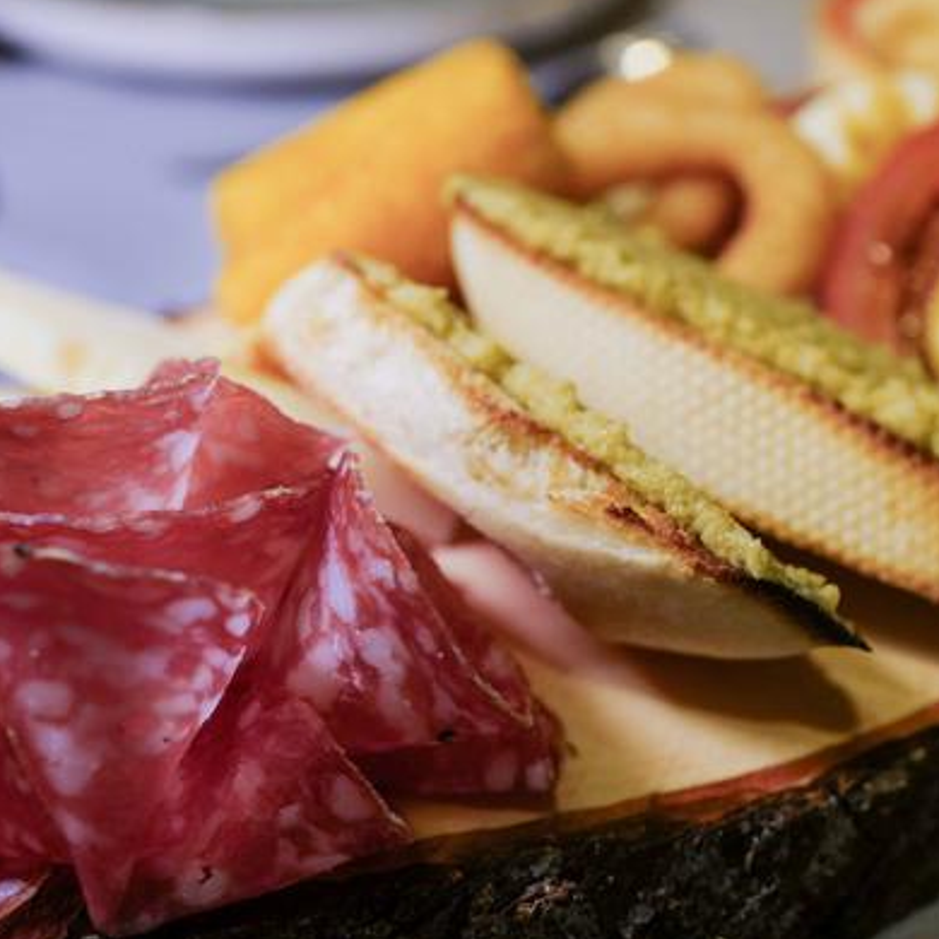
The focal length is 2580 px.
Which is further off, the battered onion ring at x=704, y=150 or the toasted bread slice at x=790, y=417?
the battered onion ring

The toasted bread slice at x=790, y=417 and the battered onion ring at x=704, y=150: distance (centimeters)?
roughly 9.9 cm

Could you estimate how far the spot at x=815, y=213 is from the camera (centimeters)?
roughly 43.1 cm

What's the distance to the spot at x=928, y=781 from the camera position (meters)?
roughly 0.360 m

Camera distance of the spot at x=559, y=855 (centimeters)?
roughly 33.2 cm

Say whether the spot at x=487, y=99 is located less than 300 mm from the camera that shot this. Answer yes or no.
no

